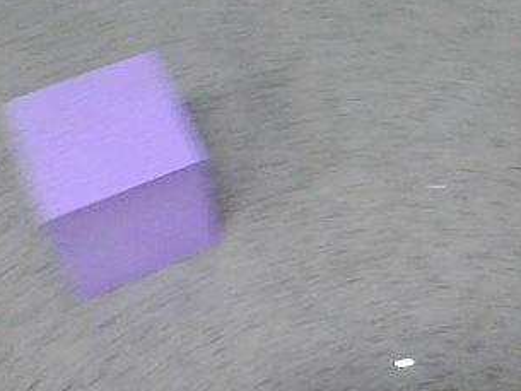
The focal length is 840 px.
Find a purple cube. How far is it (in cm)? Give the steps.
Pixel: (115, 164)
Endpoints: (84, 75), (152, 270)
Size in pixels = √((152 - 84)² + (270 - 75)²) = 207 px
Real size ≈ 8.3 cm
Distance = focal length × real size / size in pixels = 840 × 8.3 / 207 = 33.7 cm
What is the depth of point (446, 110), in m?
0.387
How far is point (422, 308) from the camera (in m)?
0.334
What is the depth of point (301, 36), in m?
0.419
